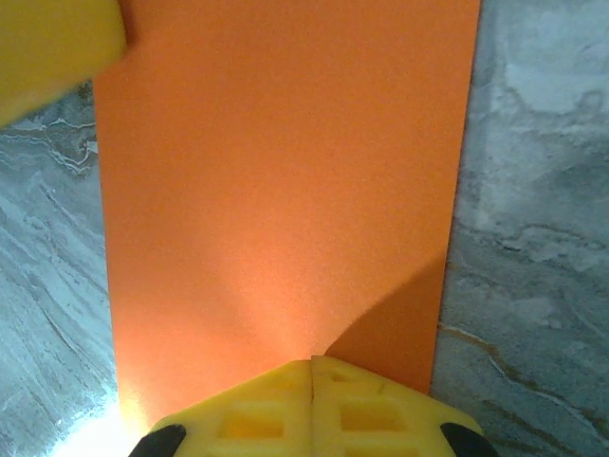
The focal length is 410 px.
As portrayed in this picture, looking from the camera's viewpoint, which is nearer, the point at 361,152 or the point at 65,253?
the point at 361,152

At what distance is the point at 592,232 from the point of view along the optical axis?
0.192 feet

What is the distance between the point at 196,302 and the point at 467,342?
7.0cm

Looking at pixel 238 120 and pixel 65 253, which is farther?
pixel 65 253

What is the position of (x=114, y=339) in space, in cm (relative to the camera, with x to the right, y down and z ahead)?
(-6.4, 3.7, 14.0)

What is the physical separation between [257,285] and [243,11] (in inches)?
2.31

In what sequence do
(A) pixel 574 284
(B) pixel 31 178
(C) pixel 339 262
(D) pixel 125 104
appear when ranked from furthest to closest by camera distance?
1. (B) pixel 31 178
2. (D) pixel 125 104
3. (C) pixel 339 262
4. (A) pixel 574 284

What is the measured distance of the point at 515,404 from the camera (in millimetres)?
71

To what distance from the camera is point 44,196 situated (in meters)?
0.143

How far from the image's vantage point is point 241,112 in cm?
8.7

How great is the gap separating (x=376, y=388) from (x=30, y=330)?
0.558 feet

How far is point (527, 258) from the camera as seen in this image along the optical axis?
0.064 meters

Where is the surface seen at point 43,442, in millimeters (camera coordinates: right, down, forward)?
(-129, 106, 206)

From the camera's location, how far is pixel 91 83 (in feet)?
0.369

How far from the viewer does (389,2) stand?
0.065m

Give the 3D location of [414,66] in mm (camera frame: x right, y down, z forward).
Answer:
(18, -26, 66)

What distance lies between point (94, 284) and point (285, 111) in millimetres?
98

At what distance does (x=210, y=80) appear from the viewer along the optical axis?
0.089m

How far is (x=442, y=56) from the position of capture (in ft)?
0.207

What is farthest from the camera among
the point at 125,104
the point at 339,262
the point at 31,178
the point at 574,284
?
the point at 31,178

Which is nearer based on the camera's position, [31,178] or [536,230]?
[536,230]

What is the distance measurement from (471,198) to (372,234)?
0.75 inches
